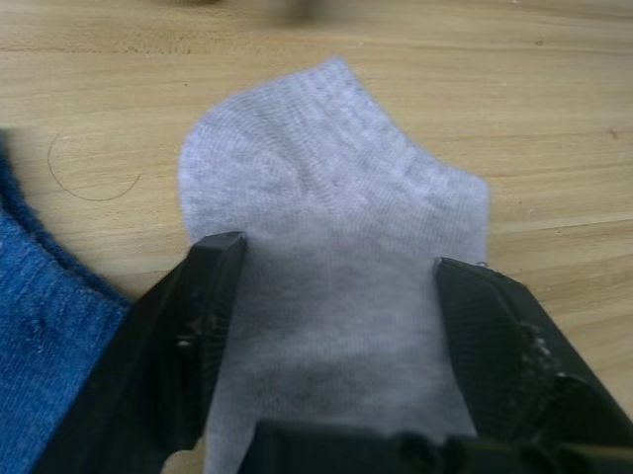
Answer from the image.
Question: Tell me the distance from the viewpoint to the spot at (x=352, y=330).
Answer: 9.9 cm

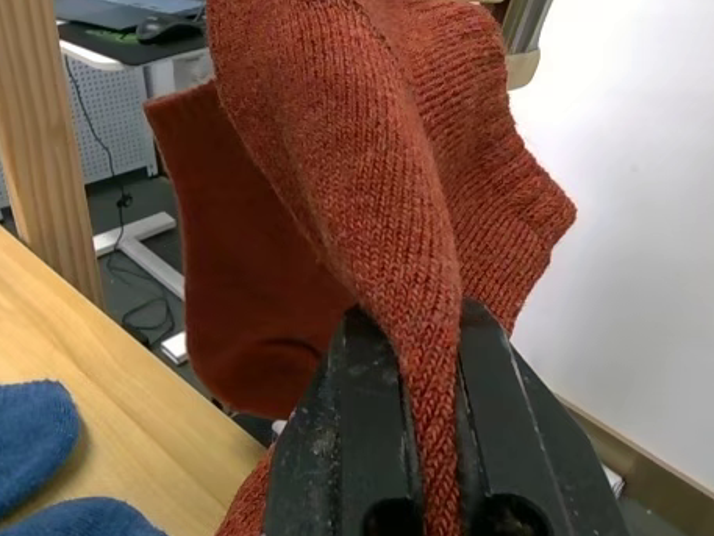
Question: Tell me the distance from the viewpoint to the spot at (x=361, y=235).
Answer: 7.9 cm

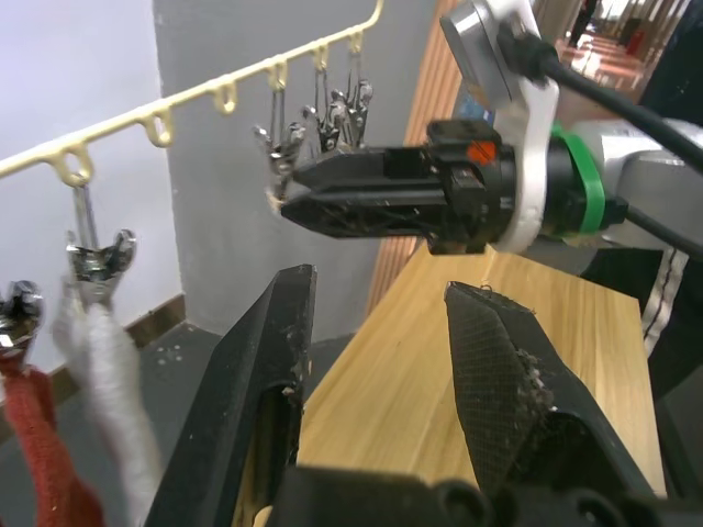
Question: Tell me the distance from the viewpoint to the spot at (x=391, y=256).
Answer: 57.8 cm

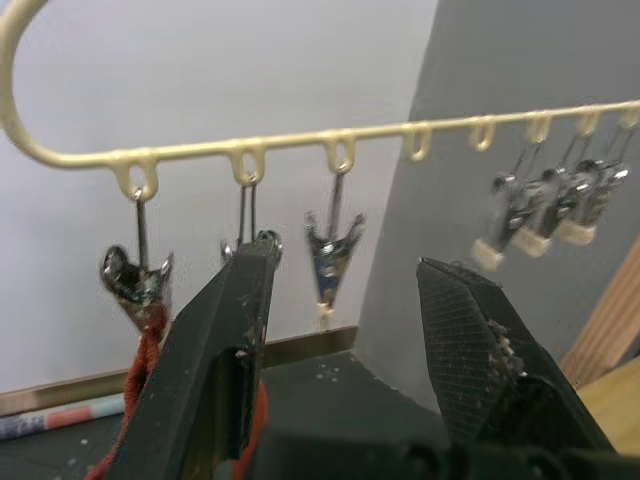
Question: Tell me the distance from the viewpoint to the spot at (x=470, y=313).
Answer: 7.7 cm

